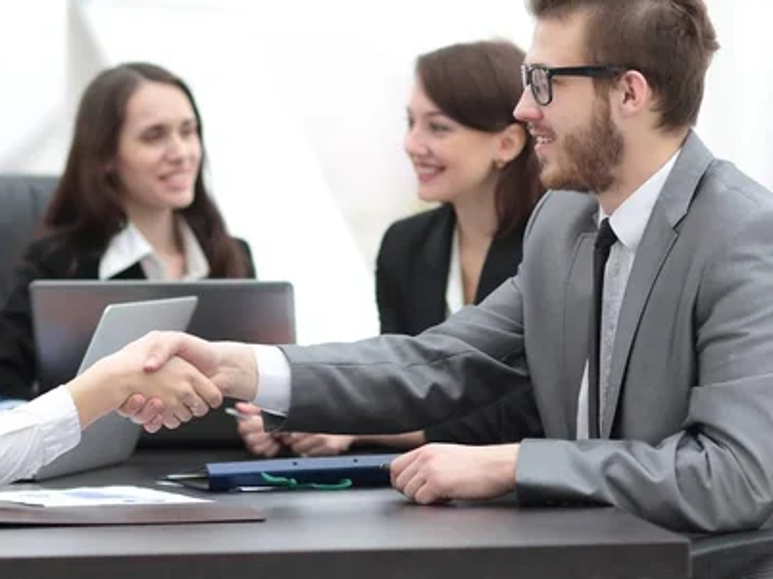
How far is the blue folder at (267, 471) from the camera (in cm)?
226.4
